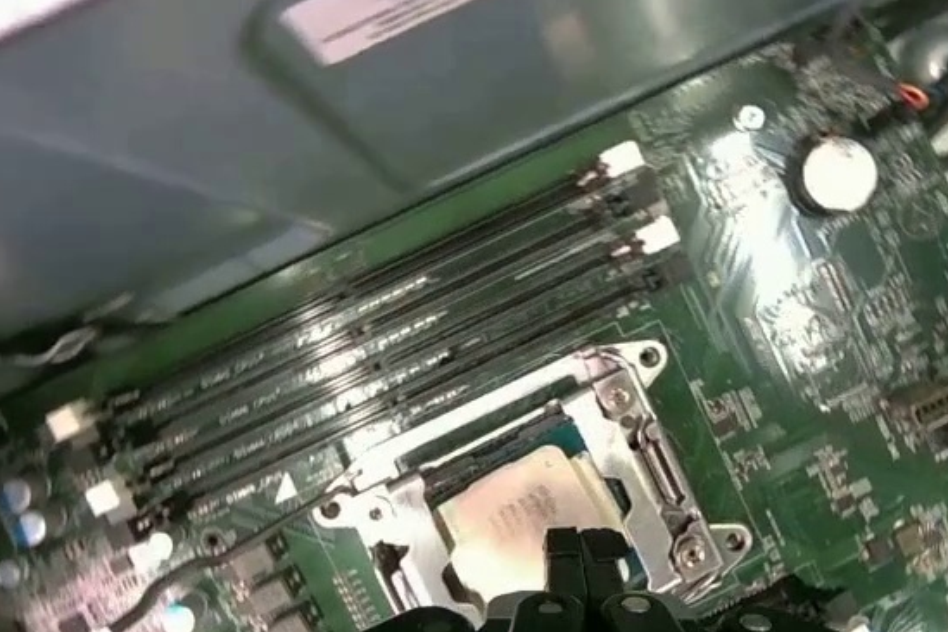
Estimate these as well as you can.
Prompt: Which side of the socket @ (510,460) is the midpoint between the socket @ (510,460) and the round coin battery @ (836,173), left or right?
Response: right

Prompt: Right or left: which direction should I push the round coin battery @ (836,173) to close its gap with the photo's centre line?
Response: left

